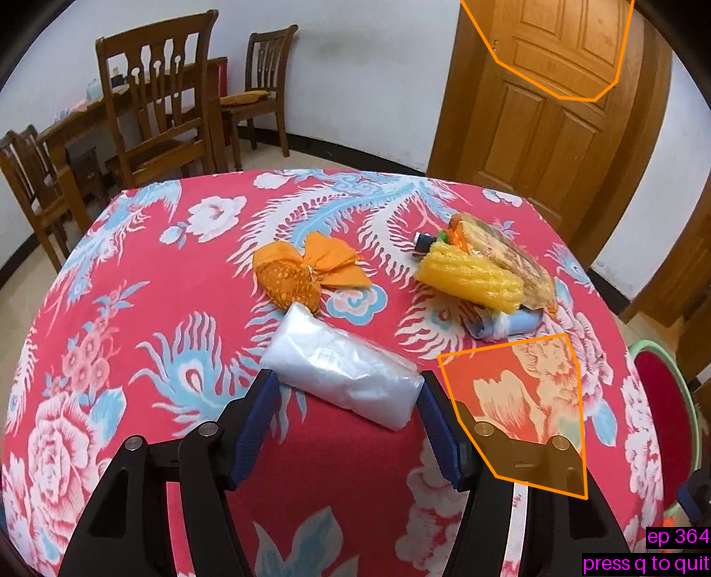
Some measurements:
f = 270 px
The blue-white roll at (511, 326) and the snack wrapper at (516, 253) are 45 millimetres apart.
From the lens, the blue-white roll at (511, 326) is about 148 millimetres away.
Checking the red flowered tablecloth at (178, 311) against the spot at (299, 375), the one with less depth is the spot at (299, 375).
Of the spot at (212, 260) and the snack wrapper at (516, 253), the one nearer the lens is the snack wrapper at (516, 253).
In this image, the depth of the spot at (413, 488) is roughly 103 millimetres.
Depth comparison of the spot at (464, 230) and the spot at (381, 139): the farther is the spot at (381, 139).
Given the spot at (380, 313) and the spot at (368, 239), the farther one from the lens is the spot at (368, 239).
